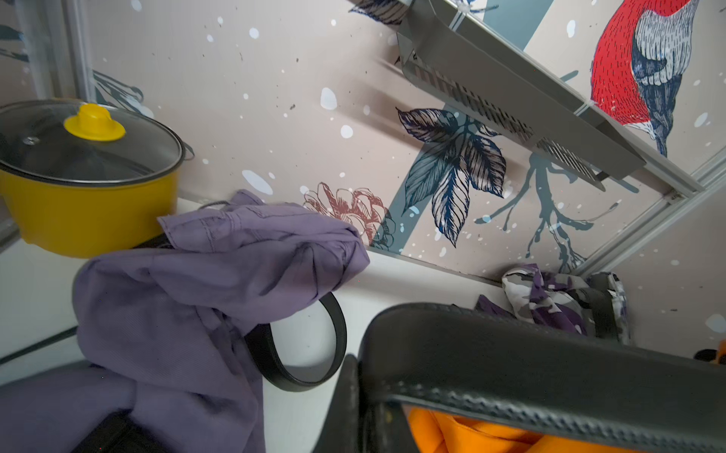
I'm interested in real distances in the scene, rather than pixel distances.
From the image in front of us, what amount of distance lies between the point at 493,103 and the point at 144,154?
42.9 centimetres

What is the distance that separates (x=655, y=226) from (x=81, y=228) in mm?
1126

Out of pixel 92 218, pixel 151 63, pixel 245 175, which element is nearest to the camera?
pixel 92 218

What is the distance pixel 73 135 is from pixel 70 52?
160mm

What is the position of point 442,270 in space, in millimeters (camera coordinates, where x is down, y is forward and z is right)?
(121, 680, 215)

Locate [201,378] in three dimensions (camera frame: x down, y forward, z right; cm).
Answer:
(13.3, 23.1, -14.5)

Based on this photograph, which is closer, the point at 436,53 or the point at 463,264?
the point at 436,53

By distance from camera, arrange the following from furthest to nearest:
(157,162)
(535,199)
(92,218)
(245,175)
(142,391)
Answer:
(535,199), (245,175), (157,162), (92,218), (142,391)

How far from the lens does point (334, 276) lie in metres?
0.383

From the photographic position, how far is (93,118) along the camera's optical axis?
27.9cm

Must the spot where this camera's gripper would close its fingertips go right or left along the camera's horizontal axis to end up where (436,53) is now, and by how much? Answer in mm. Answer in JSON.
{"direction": "right", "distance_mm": 78}

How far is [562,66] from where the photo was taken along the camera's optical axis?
1.485 feet

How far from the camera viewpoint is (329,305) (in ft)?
1.337

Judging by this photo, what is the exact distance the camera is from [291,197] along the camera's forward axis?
53.4 centimetres

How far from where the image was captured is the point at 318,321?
0.395 metres

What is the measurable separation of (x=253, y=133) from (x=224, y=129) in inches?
1.92

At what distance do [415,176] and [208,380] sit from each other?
1.525ft

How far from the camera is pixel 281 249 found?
33.3 centimetres

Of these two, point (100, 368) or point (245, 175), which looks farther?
point (245, 175)

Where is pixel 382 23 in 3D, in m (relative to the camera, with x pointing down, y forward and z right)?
(-0.281, 0.386, 0.033)

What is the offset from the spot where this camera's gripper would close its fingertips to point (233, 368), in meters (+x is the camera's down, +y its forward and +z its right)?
(0.089, 0.164, -0.130)

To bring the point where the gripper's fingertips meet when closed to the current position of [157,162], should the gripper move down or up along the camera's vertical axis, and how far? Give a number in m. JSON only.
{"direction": "up", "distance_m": 0.119}

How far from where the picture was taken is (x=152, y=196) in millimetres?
310

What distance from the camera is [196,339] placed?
0.788ft

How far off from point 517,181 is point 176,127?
692 millimetres

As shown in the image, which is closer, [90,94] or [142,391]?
[142,391]

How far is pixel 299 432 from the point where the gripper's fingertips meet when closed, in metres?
0.265
